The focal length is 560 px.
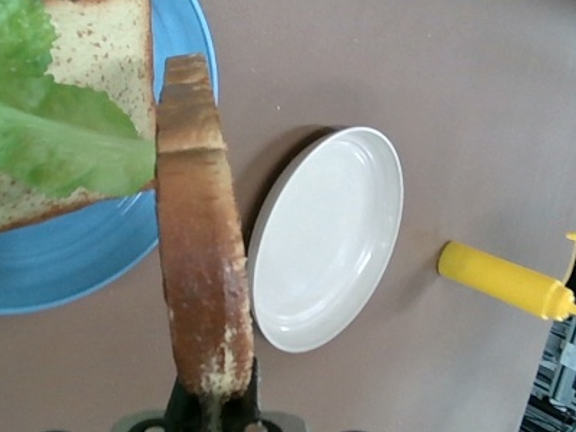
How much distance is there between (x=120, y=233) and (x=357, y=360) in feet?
1.319

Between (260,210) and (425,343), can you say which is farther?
(425,343)

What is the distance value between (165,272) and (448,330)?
0.787m

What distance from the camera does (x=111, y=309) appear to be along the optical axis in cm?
35.5

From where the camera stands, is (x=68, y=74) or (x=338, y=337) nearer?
(x=68, y=74)

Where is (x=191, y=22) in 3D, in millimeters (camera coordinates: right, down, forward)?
(-54, -108, 302)

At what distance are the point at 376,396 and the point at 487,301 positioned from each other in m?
0.327

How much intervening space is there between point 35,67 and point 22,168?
0.143 feet

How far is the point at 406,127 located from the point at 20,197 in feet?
1.320

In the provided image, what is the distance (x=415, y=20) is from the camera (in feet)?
1.690

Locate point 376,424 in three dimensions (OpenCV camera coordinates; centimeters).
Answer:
(11.3, 26.8, 75.1)

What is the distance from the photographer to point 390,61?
1.666 ft

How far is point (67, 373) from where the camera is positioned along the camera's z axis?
1.131ft

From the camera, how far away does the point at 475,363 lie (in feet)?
3.312

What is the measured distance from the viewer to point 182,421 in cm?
12.7

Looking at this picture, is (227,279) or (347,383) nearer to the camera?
(227,279)

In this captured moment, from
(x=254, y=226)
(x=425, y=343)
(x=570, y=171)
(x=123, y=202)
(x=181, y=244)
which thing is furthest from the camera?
(x=570, y=171)

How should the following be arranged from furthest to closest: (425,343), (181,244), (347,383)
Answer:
(425,343) → (347,383) → (181,244)

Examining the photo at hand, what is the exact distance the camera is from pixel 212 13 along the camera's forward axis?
33.9 cm

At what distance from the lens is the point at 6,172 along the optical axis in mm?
229

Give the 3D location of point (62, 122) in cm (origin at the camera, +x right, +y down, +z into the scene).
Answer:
(-9.3, -3.9, 22.3)

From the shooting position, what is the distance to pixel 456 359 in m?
0.926

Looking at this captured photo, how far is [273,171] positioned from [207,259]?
31.7 centimetres
